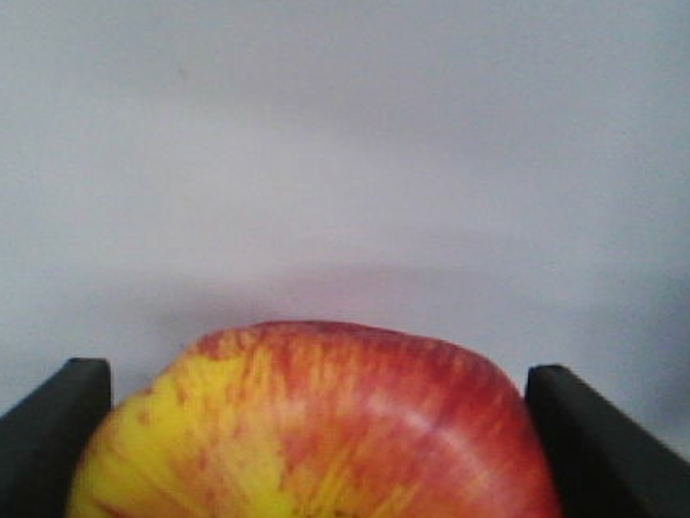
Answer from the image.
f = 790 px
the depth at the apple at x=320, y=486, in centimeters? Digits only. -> 9.5
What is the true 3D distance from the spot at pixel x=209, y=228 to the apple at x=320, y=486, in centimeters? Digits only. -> 5.9
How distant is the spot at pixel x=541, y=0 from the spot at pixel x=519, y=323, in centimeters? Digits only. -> 6.4
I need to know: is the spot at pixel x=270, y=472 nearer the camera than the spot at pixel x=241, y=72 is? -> yes
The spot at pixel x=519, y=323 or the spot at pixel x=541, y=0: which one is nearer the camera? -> spot at pixel x=541, y=0
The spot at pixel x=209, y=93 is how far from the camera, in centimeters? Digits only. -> 12.9
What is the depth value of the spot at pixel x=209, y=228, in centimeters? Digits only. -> 14.0
